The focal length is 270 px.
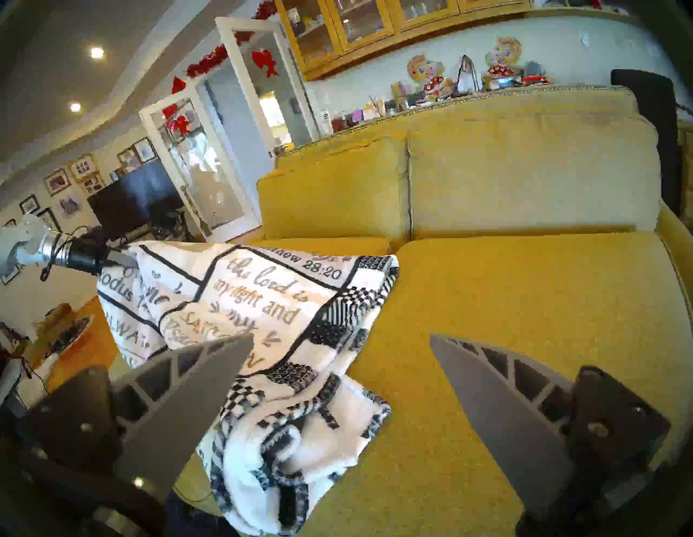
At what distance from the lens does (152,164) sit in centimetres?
356.6

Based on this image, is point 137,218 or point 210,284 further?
point 137,218

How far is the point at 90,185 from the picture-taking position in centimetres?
360.8

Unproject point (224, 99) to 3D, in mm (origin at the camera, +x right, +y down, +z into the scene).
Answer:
(-1449, -2055, 2979)

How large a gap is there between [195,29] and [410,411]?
348.2 centimetres

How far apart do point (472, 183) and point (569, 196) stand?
0.712 ft

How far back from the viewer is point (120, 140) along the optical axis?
3741 mm

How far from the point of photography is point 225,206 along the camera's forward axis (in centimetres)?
371.9

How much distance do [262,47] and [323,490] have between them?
9.112 ft

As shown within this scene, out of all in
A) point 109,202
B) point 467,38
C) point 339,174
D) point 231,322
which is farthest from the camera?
point 109,202

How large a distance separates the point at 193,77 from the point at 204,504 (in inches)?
153.43

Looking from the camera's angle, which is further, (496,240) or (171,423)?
(496,240)

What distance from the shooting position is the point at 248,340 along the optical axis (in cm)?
10.4

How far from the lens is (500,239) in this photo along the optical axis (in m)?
0.518

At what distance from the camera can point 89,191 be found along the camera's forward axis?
3601 millimetres

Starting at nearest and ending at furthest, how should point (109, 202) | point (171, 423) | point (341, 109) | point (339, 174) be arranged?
point (171, 423) < point (339, 174) < point (341, 109) < point (109, 202)

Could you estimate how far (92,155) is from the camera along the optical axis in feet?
11.893

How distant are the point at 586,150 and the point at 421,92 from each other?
1859 mm

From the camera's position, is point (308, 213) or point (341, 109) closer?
point (308, 213)

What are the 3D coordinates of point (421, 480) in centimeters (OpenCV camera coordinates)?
(7.5, 20.3, 21.9)

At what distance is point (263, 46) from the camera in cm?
197.1

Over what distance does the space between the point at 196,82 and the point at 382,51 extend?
94.77 inches

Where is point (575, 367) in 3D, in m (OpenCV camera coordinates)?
(0.259, 0.112, 0.245)
